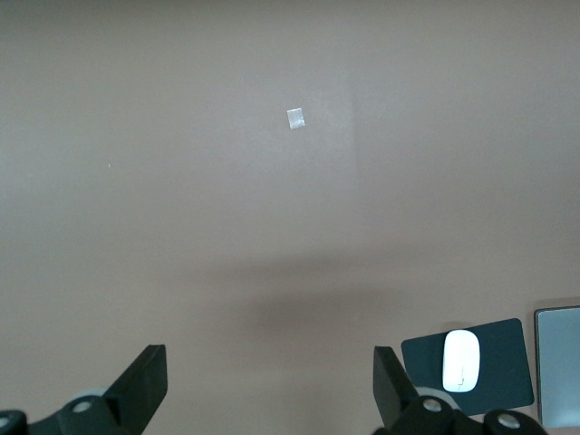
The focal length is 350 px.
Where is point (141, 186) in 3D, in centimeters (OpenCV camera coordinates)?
(-25.7, -6.0, 59.6)

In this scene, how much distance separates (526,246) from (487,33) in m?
0.345

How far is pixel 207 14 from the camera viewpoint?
1.790 ft

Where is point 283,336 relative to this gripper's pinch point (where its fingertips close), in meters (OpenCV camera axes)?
(-0.007, 0.143, 0.460)

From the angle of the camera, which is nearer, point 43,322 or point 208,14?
point 208,14

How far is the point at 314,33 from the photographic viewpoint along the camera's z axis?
1.780 feet

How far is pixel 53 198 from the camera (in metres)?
0.607

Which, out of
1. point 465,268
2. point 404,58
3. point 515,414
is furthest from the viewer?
point 465,268

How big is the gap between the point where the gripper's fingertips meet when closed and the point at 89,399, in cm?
7.7

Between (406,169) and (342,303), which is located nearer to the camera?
(406,169)

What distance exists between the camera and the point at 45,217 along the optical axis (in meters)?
0.613

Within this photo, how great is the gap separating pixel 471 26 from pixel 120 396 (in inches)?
25.12

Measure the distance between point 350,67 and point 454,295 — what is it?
417 millimetres

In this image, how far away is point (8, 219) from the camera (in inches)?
24.30

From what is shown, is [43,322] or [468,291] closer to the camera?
[468,291]

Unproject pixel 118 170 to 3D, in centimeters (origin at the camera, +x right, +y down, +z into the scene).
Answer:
(-29.6, -8.6, 59.3)

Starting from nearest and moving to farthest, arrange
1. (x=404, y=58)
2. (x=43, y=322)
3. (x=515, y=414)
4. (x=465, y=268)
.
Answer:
1. (x=515, y=414)
2. (x=404, y=58)
3. (x=465, y=268)
4. (x=43, y=322)

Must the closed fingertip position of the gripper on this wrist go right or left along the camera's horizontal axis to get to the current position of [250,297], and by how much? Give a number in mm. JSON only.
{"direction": "left", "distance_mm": 64}

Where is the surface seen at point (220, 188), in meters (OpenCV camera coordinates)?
(-0.121, -0.055, 0.590)

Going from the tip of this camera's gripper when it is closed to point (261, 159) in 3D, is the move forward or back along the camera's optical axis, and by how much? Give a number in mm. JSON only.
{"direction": "forward", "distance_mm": 415}

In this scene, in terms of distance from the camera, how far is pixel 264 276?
60.9 centimetres

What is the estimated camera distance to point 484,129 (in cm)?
55.4

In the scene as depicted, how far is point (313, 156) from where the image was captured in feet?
1.883

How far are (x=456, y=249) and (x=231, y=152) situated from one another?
0.408 m

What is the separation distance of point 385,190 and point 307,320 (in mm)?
260

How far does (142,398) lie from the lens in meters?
0.128

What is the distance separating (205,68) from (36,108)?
0.295 meters
